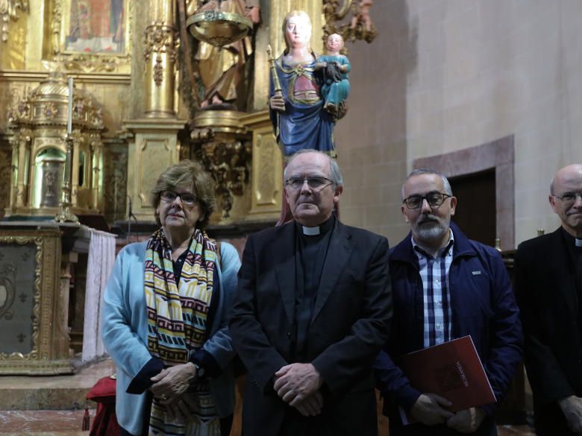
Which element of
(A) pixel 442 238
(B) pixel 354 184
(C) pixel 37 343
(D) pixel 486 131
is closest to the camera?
(A) pixel 442 238

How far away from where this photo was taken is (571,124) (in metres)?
6.58

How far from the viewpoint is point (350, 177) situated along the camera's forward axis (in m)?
9.55

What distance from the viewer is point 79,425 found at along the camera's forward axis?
4703mm

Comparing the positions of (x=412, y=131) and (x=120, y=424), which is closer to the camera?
(x=120, y=424)

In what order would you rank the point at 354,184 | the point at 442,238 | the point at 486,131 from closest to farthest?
1. the point at 442,238
2. the point at 486,131
3. the point at 354,184

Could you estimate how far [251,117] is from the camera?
327 inches

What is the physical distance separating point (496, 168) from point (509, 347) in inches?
221

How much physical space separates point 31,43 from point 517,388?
286 inches

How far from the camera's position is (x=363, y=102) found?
9458mm

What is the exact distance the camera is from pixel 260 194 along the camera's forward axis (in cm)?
829

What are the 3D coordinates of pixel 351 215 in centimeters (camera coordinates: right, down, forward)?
(75, -3, 945)

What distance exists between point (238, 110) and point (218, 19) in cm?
156

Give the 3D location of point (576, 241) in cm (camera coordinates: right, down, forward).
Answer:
(103, 9, 270)

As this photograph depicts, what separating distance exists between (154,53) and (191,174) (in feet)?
21.2

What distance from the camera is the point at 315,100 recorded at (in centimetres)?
597

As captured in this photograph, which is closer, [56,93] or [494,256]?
[494,256]

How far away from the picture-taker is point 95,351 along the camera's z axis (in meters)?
6.13

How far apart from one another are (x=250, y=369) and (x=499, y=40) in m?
6.43

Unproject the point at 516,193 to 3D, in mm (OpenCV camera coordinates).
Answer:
(2245, -245, 7474)

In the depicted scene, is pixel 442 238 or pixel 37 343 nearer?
pixel 442 238

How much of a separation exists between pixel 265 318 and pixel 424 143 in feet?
22.1

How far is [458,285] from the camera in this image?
247 centimetres
